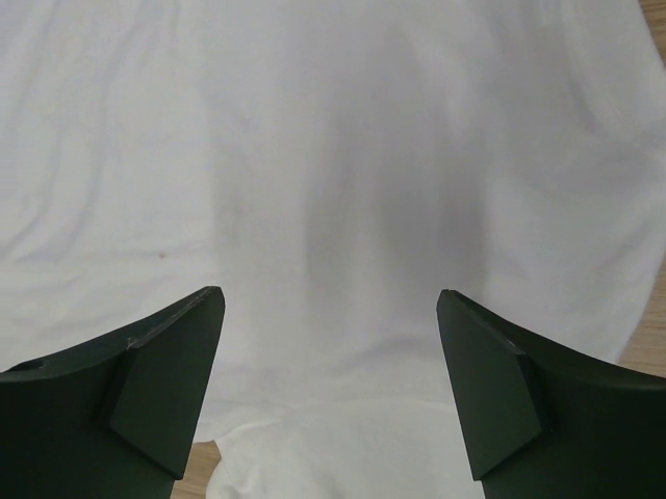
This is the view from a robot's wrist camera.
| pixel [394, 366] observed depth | 0.22m |
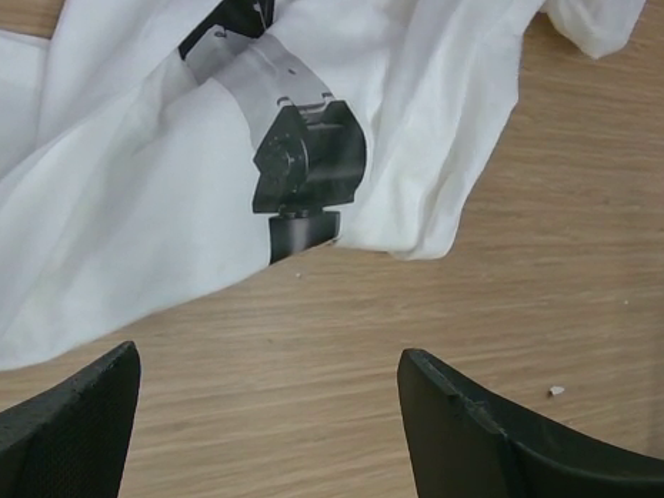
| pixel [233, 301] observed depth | 0.31m |
